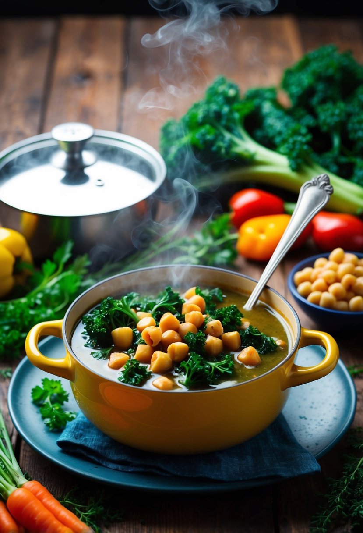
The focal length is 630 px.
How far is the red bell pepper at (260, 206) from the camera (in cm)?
306.2
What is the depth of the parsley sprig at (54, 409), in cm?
189.6
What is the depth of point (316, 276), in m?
2.494
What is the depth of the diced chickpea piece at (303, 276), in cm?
252.5
